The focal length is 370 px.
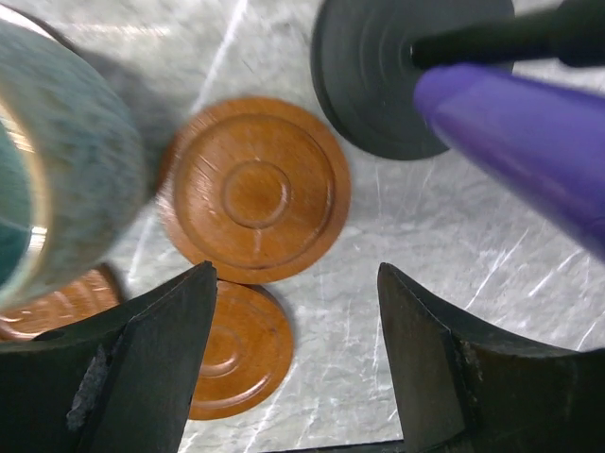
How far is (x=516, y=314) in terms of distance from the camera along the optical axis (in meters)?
0.29

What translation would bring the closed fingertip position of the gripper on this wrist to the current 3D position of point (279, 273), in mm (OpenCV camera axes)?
(-13, 11, 80)

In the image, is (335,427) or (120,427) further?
(335,427)

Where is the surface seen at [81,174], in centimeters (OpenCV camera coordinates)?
(-7.3, -1.6, 11.8)

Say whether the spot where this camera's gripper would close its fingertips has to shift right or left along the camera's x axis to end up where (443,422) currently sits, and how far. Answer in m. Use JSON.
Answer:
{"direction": "right", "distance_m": 0.033}

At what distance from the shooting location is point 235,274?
0.23 m

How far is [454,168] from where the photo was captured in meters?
0.24

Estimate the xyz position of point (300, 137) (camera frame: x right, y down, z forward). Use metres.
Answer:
(-0.005, -0.048, 0.205)

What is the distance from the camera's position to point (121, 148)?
139 mm

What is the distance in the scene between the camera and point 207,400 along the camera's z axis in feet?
0.83

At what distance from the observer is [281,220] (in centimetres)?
21.9

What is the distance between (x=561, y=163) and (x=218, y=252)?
0.17m

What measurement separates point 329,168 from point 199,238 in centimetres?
8.4

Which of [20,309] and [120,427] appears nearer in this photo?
[120,427]

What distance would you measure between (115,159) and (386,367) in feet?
0.78

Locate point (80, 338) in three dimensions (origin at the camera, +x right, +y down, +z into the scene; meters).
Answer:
(-0.046, 0.023, 0.073)

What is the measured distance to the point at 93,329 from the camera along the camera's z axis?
8.0 cm

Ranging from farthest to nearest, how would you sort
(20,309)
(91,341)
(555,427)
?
(20,309), (91,341), (555,427)

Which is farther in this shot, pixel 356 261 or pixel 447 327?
pixel 356 261

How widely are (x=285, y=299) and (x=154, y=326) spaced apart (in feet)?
0.53

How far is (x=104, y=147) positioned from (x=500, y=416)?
0.448 ft

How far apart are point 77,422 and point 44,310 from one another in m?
0.19

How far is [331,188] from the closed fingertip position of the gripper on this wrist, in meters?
0.08

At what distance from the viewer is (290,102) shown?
20.7 cm

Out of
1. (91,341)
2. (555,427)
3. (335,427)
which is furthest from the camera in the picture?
(335,427)

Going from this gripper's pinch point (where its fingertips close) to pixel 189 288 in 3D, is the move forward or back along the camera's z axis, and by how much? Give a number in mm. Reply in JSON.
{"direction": "back", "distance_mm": 33}

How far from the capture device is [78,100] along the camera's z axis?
4.81 inches
